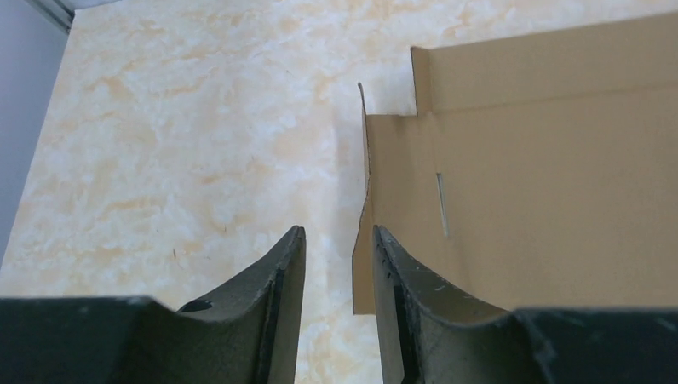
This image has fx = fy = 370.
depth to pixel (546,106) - 33.9 centimetres
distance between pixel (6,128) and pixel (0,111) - 2.2 centimetres
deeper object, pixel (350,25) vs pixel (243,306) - pixel (350,25)
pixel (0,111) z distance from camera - 44.5 centimetres
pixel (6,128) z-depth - 44.7 centimetres
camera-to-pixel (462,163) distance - 33.5 centimetres
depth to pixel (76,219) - 39.8 centimetres
